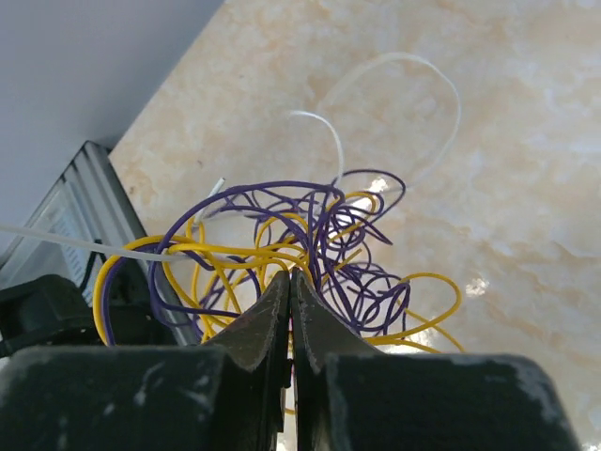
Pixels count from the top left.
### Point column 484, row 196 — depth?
28.0 cm

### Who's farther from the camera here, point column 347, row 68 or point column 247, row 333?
point column 347, row 68

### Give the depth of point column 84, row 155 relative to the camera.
54.9 cm

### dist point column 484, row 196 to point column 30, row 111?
54.5 cm

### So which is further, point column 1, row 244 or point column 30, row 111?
point column 1, row 244

